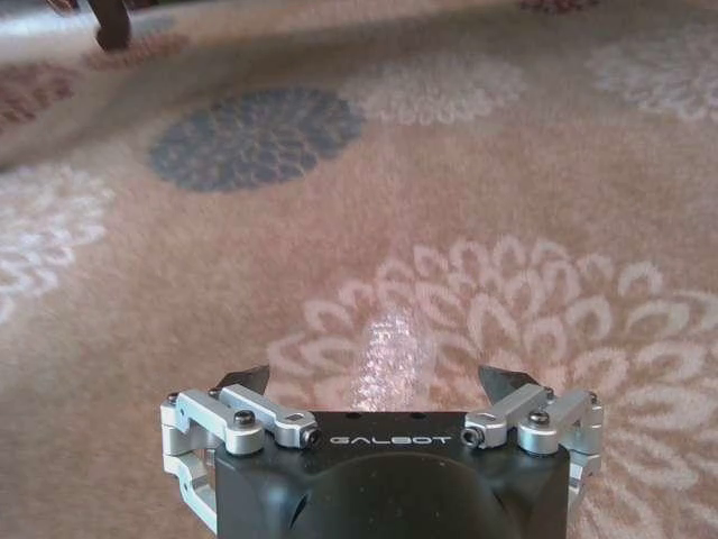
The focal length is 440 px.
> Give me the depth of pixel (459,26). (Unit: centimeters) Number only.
103.5
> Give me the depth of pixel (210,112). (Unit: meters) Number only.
0.833
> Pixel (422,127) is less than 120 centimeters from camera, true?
yes
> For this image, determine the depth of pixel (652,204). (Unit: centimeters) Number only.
49.5
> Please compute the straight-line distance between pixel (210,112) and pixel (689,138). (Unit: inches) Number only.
30.4
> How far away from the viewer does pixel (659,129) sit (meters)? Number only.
0.607
